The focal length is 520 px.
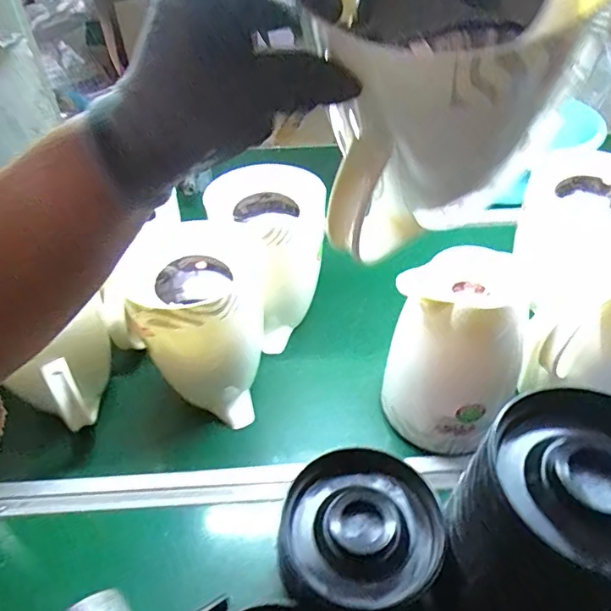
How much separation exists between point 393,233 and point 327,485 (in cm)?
28.7

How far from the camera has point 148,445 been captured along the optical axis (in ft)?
2.199

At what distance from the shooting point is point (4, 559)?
23.06 inches

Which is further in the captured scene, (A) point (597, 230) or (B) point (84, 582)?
(A) point (597, 230)

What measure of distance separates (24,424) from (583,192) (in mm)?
831

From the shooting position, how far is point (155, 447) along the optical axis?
2.188 ft

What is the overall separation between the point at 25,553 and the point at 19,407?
0.559 feet

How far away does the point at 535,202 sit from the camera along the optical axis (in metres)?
0.773

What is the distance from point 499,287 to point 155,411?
47.4 centimetres

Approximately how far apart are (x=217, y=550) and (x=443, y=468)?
0.287m

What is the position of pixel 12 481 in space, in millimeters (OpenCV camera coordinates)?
(-363, 218, 637)

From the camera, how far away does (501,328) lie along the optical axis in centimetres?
54.2

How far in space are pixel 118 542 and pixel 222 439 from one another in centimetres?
16.8

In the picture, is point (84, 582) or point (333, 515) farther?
point (84, 582)

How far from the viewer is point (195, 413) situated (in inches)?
28.02

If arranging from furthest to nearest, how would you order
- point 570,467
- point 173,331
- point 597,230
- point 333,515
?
point 597,230
point 173,331
point 333,515
point 570,467

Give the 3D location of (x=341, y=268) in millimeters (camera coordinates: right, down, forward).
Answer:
(56, -57, 803)

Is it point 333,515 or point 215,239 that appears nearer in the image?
point 333,515

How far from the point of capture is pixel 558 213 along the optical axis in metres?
0.759

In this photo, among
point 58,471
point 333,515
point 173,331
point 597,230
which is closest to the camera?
point 333,515

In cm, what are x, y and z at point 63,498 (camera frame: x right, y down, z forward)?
(-29.4, 23.3, 62.4)

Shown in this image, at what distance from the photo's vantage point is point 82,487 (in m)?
0.632

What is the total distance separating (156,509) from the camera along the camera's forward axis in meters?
0.620
